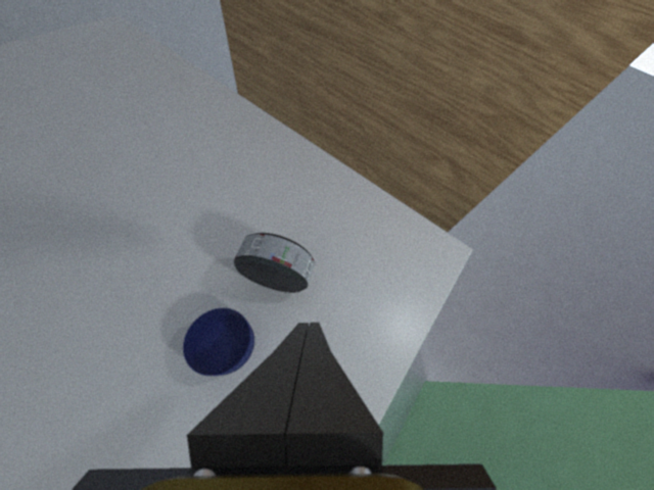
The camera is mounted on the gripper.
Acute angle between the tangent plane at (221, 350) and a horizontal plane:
0°
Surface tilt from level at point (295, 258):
35°
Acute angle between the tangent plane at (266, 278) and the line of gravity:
0°
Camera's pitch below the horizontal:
61°
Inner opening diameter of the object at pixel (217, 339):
6 centimetres
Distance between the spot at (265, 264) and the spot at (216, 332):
11 centimetres
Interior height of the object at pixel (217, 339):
3 centimetres
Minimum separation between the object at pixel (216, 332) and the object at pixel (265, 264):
4 centimetres
